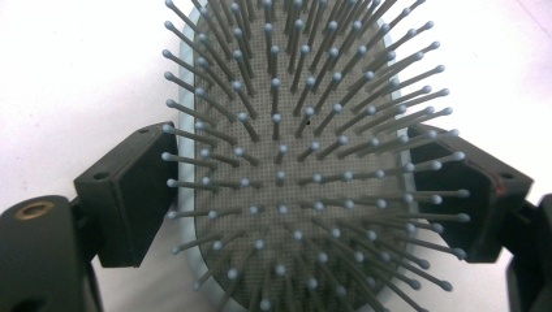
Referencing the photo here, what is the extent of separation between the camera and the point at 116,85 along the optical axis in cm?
10.5

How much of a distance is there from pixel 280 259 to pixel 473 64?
0.105m

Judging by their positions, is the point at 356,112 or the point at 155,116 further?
the point at 155,116

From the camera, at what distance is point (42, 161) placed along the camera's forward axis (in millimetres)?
99

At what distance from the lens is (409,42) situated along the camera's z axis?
11.1cm

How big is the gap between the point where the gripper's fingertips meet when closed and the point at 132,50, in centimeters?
7.0

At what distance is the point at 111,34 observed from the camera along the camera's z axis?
4.29 inches

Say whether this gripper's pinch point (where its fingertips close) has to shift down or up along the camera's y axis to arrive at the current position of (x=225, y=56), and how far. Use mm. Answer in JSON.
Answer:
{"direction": "up", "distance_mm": 24}

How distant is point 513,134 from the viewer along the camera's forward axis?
0.343 ft

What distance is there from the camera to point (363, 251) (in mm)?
77

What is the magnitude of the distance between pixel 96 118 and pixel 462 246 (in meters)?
0.119

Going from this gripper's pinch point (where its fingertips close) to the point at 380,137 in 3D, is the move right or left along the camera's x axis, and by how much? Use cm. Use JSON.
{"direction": "right", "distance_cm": 2.5}

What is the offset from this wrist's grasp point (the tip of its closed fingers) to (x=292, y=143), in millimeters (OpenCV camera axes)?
(0, 1, -30)

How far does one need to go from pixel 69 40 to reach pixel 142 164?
0.273 feet

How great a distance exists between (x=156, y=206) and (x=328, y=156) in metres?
0.046

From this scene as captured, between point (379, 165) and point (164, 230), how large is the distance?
0.071 m

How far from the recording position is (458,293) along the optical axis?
0.309ft

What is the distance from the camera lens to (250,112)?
7.5 cm

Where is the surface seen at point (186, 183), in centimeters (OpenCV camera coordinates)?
(-2.2, 0.7, 6.8)

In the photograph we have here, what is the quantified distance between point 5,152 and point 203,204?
0.082m

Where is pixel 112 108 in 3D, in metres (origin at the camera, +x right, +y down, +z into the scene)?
(-0.060, -0.018, 0.103)

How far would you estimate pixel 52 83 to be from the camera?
0.105 metres

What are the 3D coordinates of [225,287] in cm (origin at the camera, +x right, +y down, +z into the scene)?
(-1.3, 3.4, 7.3)
